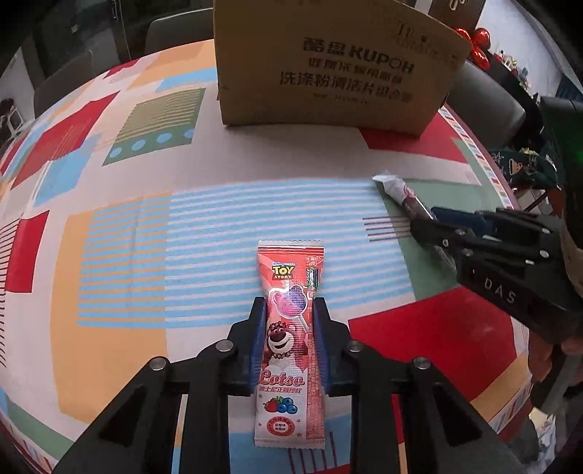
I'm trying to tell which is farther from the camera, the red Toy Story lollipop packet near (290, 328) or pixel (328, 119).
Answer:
pixel (328, 119)
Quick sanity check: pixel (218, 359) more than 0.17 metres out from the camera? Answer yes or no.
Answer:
no
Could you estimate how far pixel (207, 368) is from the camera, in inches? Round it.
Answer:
3 inches
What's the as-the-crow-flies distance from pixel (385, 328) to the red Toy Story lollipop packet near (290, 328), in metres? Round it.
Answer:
0.07 metres
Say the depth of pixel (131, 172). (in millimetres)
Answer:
162 millimetres
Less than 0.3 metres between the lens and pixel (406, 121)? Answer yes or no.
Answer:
yes
